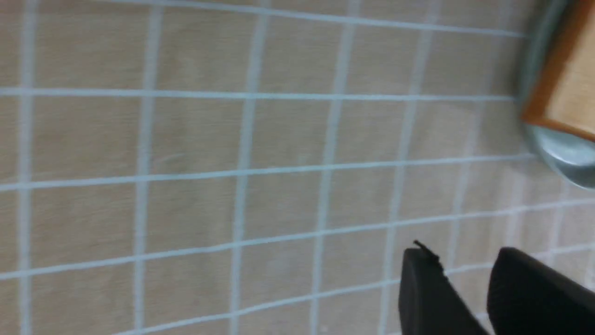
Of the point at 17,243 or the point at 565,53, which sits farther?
the point at 565,53

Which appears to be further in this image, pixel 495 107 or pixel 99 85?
pixel 495 107

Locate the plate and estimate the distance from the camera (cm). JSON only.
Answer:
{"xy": [558, 157], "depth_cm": 29.2}

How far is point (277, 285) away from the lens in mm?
236

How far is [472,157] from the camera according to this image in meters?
0.266

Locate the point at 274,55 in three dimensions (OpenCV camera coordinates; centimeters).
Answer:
(-1.3, -5.7, 20.3)

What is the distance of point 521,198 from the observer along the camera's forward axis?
0.291m

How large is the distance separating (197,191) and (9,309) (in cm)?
9.7

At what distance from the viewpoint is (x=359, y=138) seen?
232 mm

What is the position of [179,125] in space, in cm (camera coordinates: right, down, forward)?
(-5.6, -2.2, 19.6)

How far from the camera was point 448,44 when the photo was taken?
0.237 meters

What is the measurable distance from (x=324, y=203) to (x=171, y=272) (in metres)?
0.088

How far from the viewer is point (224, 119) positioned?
0.665 ft

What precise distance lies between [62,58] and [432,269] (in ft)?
0.537

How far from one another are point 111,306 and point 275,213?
9.2cm

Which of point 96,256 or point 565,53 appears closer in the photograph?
point 96,256

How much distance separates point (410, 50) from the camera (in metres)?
0.229

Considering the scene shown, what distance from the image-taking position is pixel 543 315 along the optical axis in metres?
0.094
